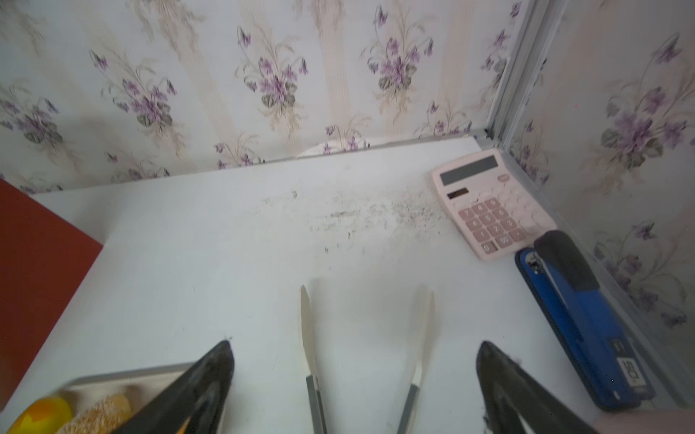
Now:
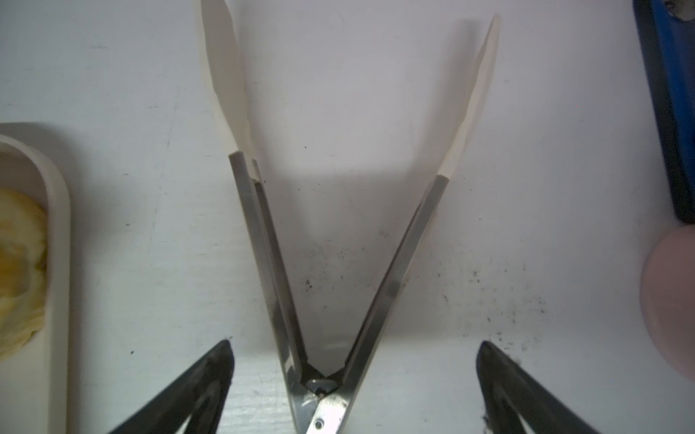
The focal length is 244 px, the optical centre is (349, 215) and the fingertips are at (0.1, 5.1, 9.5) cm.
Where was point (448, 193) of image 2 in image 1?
[421, 398]
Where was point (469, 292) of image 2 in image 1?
out of view
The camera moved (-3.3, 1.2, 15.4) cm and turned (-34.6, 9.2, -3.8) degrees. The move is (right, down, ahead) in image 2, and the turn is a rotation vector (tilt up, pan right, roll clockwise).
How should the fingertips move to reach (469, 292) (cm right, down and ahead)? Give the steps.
In image 1: out of view, so can't triangulate
Depth ≈ 14.1 cm
Right of the camera ≈ 7.0 cm
Down from the camera ≈ 4.1 cm
Offset = (right, down, depth) - fingertips = (7.0, 4.1, 14.1) - (0.1, 5.1, 9.5) = (6.9, -1.0, 4.6) cm
Between the fingers? no
